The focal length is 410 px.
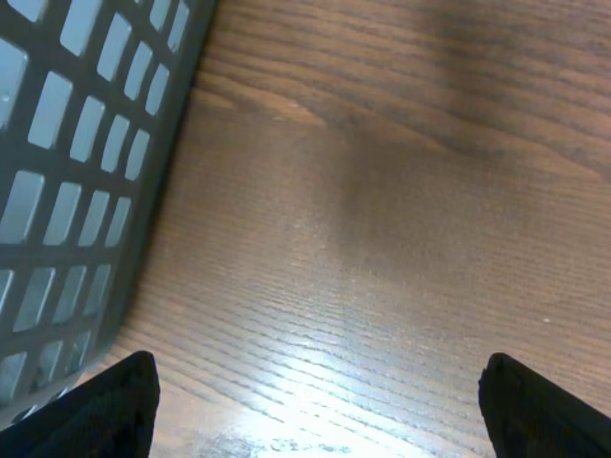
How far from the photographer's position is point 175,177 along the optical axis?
27.1cm

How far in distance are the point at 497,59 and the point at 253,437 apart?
26.9 centimetres

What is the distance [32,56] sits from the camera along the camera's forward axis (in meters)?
0.14

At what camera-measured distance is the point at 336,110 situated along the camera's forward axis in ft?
0.84

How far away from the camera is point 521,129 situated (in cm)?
23.7

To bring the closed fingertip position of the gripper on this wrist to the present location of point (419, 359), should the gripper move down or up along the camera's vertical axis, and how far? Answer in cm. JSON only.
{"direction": "down", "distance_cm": 4.1}

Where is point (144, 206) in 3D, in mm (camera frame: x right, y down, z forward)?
(-96, -13, 248)

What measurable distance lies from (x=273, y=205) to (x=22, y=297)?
0.14m

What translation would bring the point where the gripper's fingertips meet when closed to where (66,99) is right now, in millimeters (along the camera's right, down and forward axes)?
(-91, -82, 60)

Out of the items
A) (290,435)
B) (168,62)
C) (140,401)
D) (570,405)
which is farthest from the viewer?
(290,435)

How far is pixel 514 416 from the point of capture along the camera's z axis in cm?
7.9

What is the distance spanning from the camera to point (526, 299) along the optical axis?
22.9 centimetres

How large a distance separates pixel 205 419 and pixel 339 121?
201 mm

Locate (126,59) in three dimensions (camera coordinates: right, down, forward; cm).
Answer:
(-7.9, -7.5, 18.4)

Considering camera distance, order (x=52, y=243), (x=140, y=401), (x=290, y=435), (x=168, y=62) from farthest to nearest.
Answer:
1. (x=290, y=435)
2. (x=168, y=62)
3. (x=52, y=243)
4. (x=140, y=401)

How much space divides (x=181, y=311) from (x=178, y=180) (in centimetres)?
8.4

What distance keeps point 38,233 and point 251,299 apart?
125 mm

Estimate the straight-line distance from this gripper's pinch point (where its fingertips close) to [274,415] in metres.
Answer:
0.17

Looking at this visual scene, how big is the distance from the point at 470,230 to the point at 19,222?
21.6 centimetres

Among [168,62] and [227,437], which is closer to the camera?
[168,62]

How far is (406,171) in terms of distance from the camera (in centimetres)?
24.6

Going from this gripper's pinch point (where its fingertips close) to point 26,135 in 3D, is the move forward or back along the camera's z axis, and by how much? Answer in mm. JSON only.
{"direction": "forward", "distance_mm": 46}

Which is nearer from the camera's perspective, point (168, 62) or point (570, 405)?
point (570, 405)

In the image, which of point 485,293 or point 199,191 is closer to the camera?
point 485,293

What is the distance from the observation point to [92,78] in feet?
0.55

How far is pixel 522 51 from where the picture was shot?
0.24 m

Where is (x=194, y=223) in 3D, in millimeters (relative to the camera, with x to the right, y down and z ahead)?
(-71, -4, 266)
